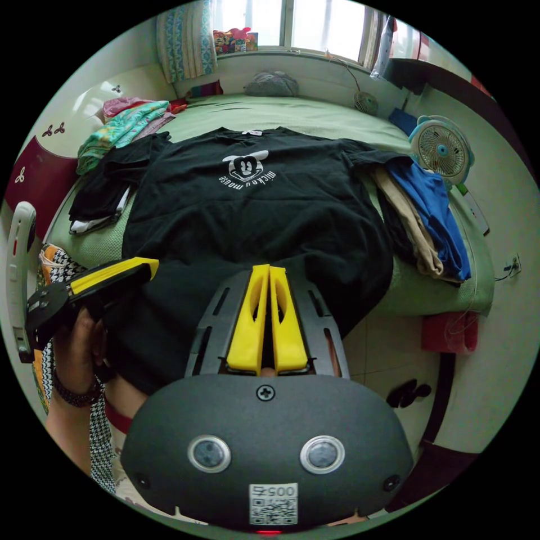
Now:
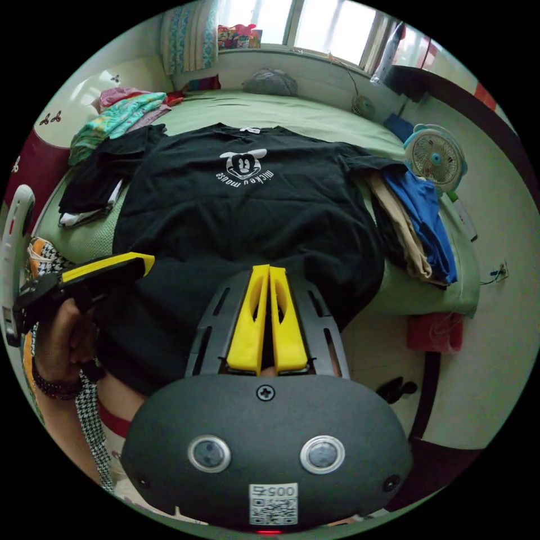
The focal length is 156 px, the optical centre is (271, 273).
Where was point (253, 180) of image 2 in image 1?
[255, 181]
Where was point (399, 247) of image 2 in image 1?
[408, 243]
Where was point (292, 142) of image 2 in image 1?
[294, 141]
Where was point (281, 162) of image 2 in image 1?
[283, 162]
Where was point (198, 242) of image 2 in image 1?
[202, 244]
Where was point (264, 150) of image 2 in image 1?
[266, 151]
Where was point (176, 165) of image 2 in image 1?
[181, 171]
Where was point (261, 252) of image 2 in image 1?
[263, 253]
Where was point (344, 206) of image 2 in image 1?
[349, 203]
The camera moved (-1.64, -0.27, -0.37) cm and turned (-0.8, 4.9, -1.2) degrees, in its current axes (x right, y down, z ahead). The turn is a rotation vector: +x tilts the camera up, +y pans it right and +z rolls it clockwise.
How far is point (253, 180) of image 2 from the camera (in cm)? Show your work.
Same point in image 1: (255, 181)
Lens distortion: too large to triangulate
Depth by eye ≈ 29.1 cm
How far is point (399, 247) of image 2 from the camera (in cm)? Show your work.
Same point in image 1: (408, 243)
Lens distortion: too large to triangulate
Depth by eye ≈ 23.8 cm
